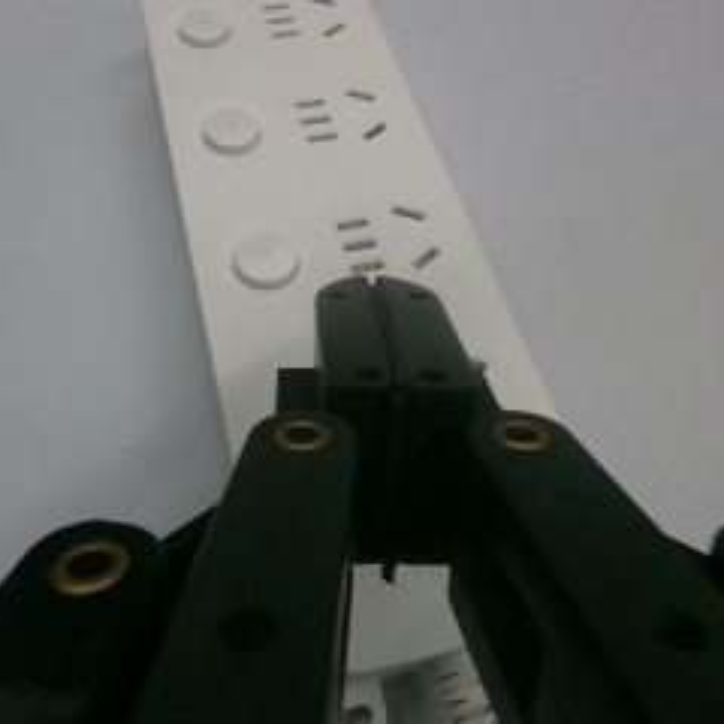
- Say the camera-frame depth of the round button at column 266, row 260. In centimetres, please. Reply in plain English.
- The round button at column 266, row 260 is at a depth of 15.3 centimetres.
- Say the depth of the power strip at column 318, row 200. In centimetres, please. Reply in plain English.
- The power strip at column 318, row 200 is at a depth of 16.4 centimetres.
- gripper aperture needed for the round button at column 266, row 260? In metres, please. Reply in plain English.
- Width-wise, the round button at column 266, row 260 comes in at 0.015 metres.
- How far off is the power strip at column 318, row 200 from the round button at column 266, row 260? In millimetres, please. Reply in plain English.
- From the round button at column 266, row 260 to the power strip at column 318, row 200 it is 23 millimetres.
